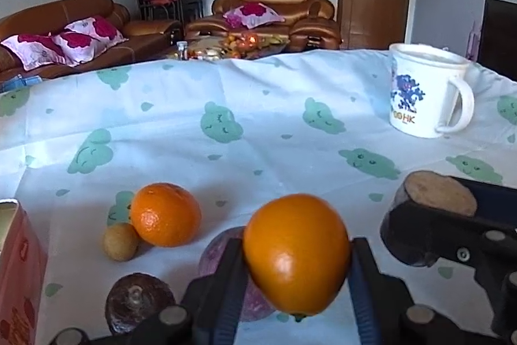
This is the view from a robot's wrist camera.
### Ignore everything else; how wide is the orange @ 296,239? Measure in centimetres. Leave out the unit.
3.2

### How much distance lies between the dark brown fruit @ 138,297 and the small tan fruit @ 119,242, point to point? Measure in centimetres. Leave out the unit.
5.9

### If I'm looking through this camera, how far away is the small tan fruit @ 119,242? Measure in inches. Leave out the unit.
7.8

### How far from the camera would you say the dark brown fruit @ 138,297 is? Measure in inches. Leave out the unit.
6.0

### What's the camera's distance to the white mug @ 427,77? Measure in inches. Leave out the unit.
14.3

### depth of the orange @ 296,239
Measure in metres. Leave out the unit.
0.101

